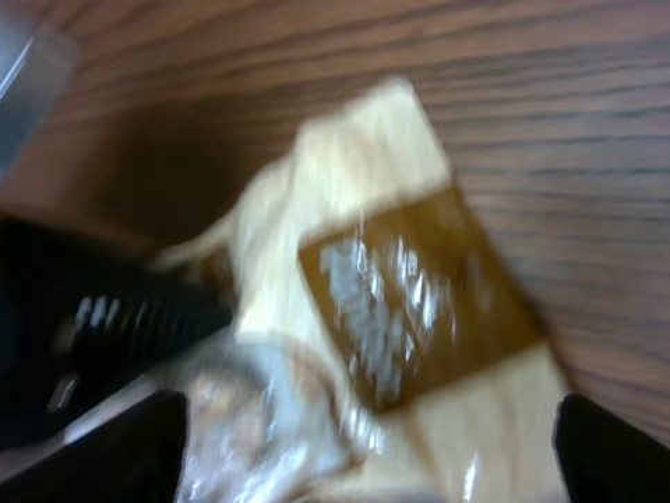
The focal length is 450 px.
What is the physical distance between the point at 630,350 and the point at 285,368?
0.122 meters

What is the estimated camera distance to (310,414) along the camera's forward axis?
17.4 cm

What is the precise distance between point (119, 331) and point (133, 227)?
100mm

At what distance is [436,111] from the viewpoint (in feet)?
0.550

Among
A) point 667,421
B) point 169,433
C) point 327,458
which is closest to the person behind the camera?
point 169,433

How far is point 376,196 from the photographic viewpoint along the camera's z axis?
16.9 centimetres

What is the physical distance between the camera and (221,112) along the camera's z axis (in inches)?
8.49

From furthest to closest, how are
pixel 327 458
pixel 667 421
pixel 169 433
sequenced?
pixel 327 458, pixel 667 421, pixel 169 433

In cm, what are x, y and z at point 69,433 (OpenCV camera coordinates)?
(-8.6, 5.9, 15.4)

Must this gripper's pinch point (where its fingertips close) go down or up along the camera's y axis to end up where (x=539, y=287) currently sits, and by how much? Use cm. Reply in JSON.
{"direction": "up", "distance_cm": 2.2}

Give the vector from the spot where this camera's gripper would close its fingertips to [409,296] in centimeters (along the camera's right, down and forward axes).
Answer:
(1.9, -1.8, 6.5)

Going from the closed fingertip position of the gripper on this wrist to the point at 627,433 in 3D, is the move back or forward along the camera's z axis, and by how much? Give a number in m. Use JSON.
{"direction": "back", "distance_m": 0.026}

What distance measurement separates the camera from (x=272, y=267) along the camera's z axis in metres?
0.181

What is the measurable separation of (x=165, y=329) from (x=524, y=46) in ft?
0.537

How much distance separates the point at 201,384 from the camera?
18.7 centimetres

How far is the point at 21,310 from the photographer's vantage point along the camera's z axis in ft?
0.434

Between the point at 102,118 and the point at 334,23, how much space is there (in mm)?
143

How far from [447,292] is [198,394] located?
0.107m

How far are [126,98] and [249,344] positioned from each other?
15.1cm

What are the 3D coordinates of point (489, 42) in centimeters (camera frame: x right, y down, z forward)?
(5.6, -7.5, 15.7)

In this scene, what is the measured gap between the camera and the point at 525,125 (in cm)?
15.3

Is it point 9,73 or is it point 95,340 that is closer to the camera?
point 9,73

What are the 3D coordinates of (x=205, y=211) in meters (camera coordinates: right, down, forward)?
(-0.061, -0.019, 0.222)

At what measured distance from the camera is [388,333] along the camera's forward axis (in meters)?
0.160

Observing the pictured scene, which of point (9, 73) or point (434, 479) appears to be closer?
point (9, 73)

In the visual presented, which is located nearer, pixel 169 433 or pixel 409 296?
pixel 169 433

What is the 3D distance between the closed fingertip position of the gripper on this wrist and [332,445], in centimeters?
8.6
